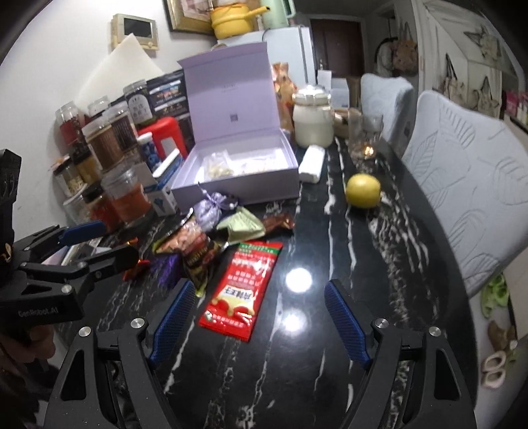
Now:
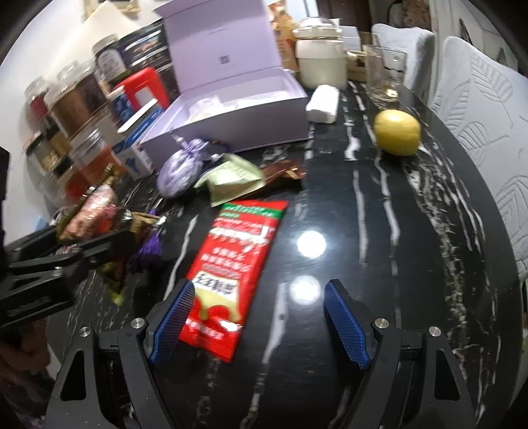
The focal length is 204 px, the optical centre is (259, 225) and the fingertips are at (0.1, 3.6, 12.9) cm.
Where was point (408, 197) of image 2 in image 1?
[366, 238]
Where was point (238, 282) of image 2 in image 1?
[253, 292]
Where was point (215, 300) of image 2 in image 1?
[238, 303]
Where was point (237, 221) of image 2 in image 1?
[250, 255]
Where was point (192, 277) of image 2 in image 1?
[221, 289]
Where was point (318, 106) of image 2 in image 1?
[307, 170]
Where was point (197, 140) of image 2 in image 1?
[217, 194]
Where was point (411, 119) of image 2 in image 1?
[373, 181]
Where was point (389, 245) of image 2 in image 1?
[349, 270]
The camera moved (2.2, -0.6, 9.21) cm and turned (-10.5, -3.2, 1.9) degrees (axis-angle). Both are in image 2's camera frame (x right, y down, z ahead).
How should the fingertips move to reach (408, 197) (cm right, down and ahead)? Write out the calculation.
Same point in image 1: (366, 238)
Lens distortion: too large to triangulate
Estimated depth ≈ 15.5 cm
Right of the camera ≈ 14.2 cm
Down from the camera ≈ -2.7 cm
Offset = (right, down, depth) − fingertips = (14.2, -2.7, 15.5) − (0.1, 3.6, 12.9) = (14.1, -6.3, 2.6) cm
Is that point where the fingertips would close? no
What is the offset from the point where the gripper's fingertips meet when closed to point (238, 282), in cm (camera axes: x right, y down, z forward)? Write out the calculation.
Same point in image 1: (253, 292)
Lens distortion: too large to triangulate
Estimated depth ≈ 13.7 cm
Right of the camera ≈ -1.5 cm
Down from the camera ≈ 4.0 cm
Offset = (right, down, depth) − fingertips = (-1.5, 4.0, 13.7) − (0.1, 3.6, 12.9) = (-1.6, 0.4, 0.8) cm
Is that point where the fingertips would close? maybe
